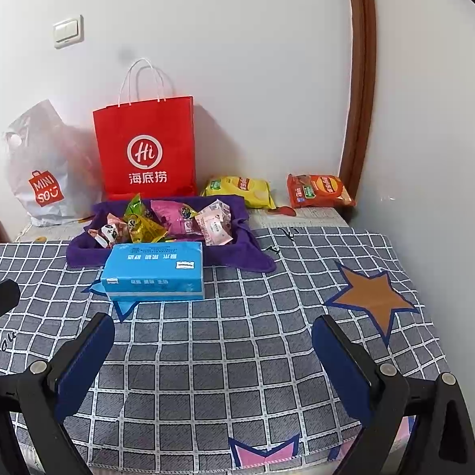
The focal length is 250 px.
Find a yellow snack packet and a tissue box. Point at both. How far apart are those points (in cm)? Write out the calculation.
Yellow snack packet: pixel (256, 193), depth ≈ 65.0 cm
Tissue box: pixel (160, 271), depth ≈ 37.7 cm
Offset across the image ≈ 26.8 cm
Depth offset = 65.0 - 37.7 = 27.3 cm
Straight-line distance = √(offset across the image² + depth offset²) = √(26.8² + 27.3²) = 38.3 cm
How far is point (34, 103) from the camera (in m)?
0.469
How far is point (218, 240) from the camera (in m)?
0.484
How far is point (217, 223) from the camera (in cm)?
50.0
